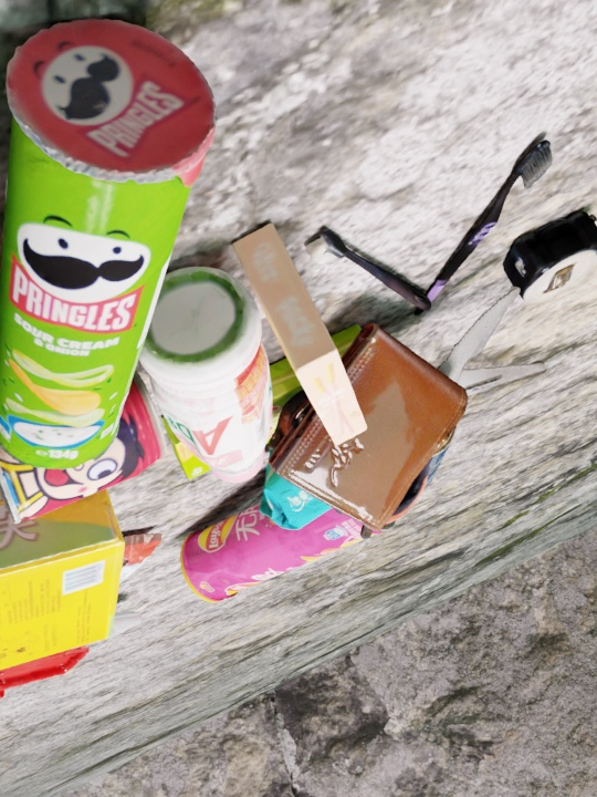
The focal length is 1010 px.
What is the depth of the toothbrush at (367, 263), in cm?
65.0
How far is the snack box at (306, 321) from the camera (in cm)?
59.6
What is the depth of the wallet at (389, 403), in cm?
70.3
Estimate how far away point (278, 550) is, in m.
0.88
